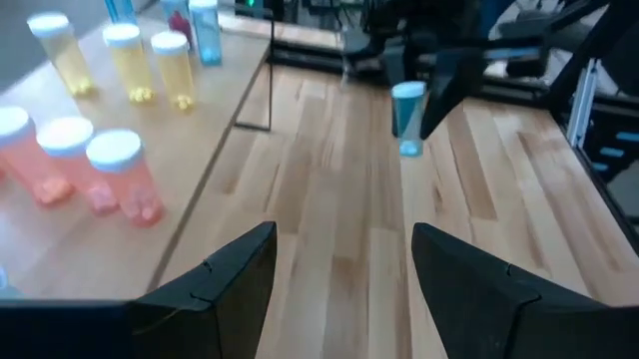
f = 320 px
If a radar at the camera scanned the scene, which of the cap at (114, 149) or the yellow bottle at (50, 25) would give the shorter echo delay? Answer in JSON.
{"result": "the cap"}
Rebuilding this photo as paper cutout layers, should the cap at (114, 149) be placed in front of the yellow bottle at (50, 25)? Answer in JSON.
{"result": "yes"}
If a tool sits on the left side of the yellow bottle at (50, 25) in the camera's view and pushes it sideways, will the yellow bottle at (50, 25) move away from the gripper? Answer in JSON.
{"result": "no"}
